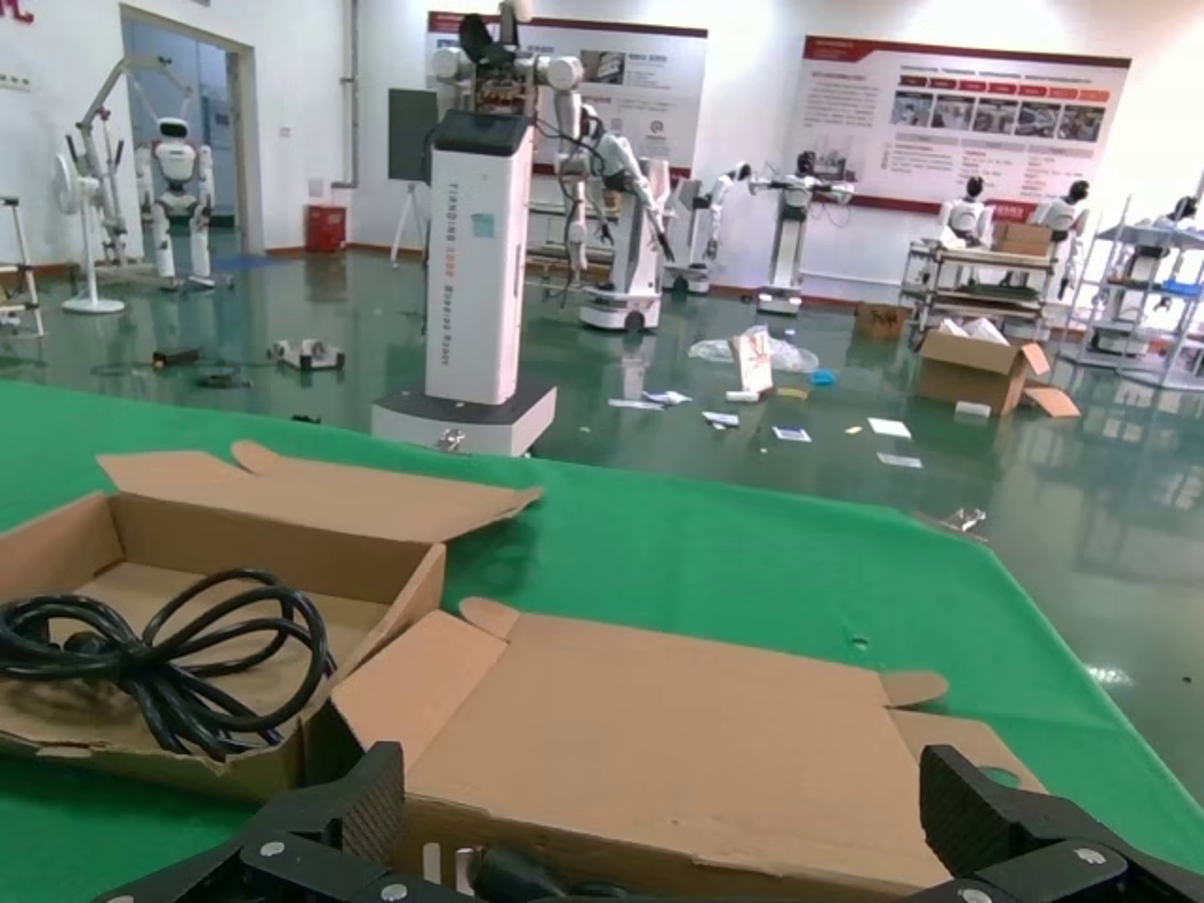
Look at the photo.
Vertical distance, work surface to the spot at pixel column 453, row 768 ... 4.6 centimeters
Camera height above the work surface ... 27.9 centimeters
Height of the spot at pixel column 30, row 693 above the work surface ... 0.0 centimeters
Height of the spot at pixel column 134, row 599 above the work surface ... 0.0 centimeters
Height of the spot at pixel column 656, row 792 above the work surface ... 3.8 centimeters
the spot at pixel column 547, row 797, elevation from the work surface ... 4.5 centimeters
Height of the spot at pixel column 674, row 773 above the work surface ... 3.3 centimeters
